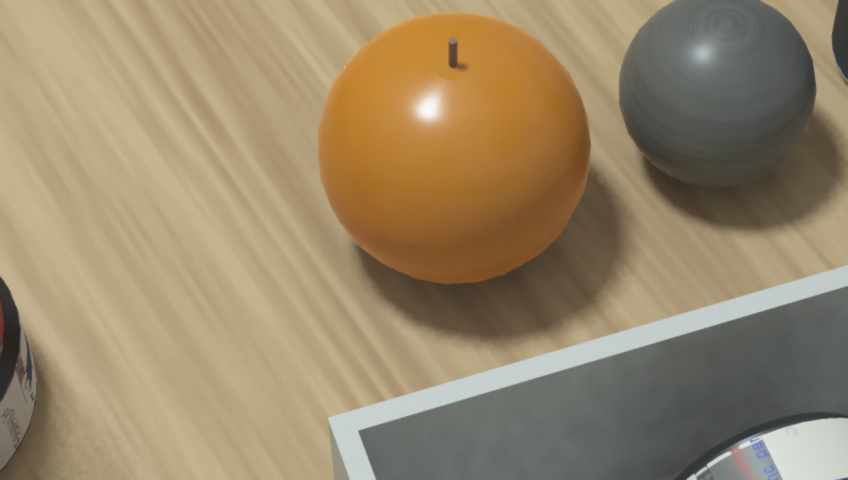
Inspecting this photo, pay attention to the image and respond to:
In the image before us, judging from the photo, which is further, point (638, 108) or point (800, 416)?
point (638, 108)

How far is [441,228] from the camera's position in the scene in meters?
0.575

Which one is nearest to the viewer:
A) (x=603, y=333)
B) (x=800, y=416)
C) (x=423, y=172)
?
(x=800, y=416)

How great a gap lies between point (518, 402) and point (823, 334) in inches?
3.41

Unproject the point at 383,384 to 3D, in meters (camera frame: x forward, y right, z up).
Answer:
(0.602, -0.012, -0.042)

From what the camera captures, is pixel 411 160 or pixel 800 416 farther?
pixel 411 160

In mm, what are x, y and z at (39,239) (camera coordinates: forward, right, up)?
(635, -118, 0)

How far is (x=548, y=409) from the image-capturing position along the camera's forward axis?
0.528 m

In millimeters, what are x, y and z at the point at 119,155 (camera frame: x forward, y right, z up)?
(655, -96, 27)

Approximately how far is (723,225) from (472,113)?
106mm

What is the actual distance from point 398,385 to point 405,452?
0.081 metres

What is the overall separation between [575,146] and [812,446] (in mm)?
122

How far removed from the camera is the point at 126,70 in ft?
2.217

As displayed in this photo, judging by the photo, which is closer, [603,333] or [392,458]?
[392,458]

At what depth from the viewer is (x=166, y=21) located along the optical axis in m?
0.688

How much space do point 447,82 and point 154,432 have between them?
131 mm

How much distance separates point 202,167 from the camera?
2.136 feet

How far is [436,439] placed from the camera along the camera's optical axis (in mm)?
522

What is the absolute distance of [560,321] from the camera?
614 mm

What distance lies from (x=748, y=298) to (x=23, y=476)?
212 mm

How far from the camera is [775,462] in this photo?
50.6 cm

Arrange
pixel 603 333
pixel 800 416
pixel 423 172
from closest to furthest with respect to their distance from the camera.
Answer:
pixel 800 416 → pixel 423 172 → pixel 603 333

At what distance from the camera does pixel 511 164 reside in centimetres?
57.1
